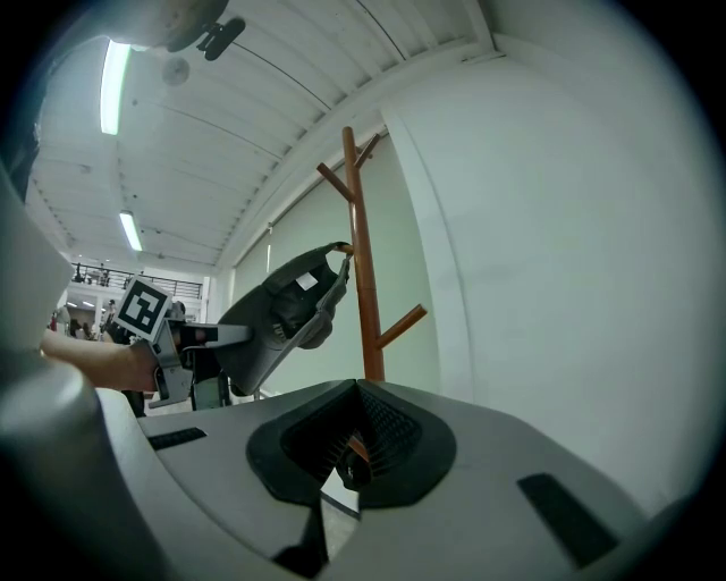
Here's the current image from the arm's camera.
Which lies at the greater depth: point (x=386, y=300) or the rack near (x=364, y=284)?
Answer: The more distant is point (x=386, y=300).
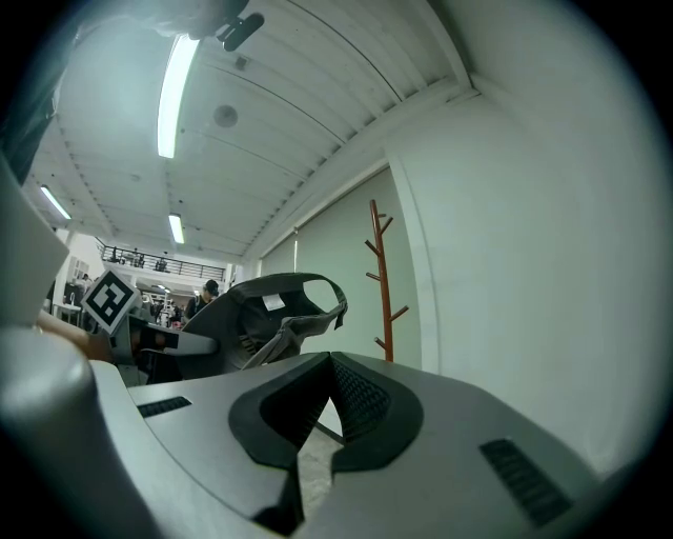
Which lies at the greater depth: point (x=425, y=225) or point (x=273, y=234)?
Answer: The more distant is point (x=273, y=234).
